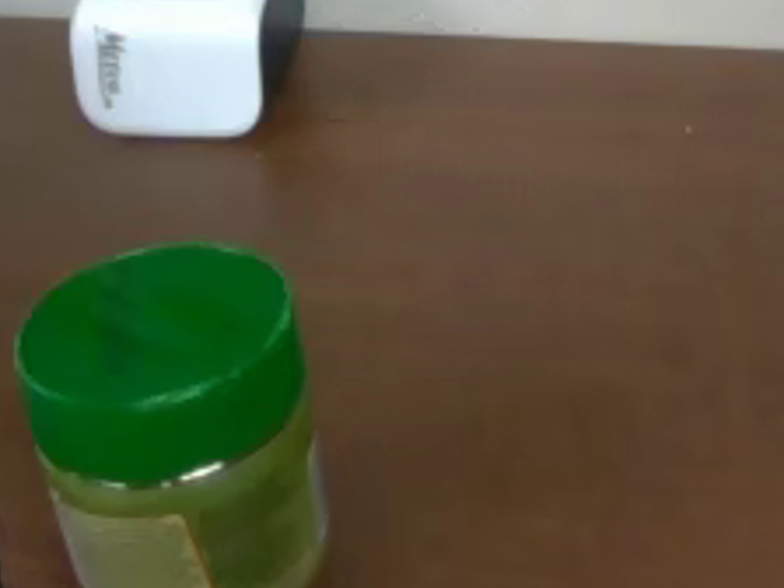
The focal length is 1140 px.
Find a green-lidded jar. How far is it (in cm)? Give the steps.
Position in the image: (159, 351)
Endpoints: (48, 470), (309, 422)
Size in pixels = √((309 - 48)² + (470 - 422)²) = 265 px
Physical size ≈ 6.0 cm
Depth = focal length · physical size / size in pixels = 1140 · 6.0 / 265 = 25.8 cm
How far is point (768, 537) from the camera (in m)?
0.323
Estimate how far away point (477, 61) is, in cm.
61.8
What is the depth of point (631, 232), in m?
0.466
